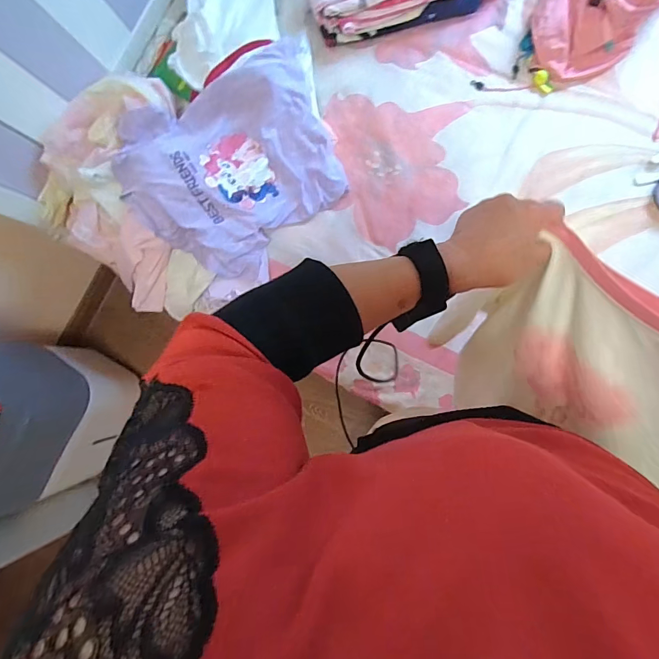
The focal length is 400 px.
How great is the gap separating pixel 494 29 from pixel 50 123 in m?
1.083

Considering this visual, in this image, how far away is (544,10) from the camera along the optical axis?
82.8 cm

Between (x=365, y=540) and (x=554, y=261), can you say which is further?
(x=554, y=261)

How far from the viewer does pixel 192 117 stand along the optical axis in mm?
935

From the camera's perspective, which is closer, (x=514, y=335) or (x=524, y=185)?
(x=514, y=335)

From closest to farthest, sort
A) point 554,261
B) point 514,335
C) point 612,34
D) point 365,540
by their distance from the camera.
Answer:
1. point 365,540
2. point 554,261
3. point 514,335
4. point 612,34

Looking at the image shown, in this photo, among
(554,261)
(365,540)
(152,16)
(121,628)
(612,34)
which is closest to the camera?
(121,628)

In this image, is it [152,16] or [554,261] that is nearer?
[554,261]

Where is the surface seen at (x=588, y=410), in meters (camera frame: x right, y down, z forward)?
(0.294, 0.091, 0.445)

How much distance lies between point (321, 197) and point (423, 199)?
0.239 metres

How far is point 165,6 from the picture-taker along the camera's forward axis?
3.478ft

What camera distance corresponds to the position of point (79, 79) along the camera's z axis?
977 mm

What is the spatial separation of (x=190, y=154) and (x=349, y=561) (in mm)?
932

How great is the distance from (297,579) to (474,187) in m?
0.920

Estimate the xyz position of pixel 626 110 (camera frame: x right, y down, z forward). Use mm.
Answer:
(663, -491, 833)

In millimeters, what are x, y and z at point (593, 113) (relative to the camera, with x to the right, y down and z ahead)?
(597, -490, 847)

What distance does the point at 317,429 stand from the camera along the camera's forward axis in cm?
128.3

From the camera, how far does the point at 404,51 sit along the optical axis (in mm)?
953

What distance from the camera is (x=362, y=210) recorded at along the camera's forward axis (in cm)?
93.6

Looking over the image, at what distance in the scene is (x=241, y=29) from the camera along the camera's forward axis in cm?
93.3

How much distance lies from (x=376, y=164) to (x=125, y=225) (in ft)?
2.041

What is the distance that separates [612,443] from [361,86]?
0.924 metres

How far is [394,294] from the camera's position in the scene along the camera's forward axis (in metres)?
0.321
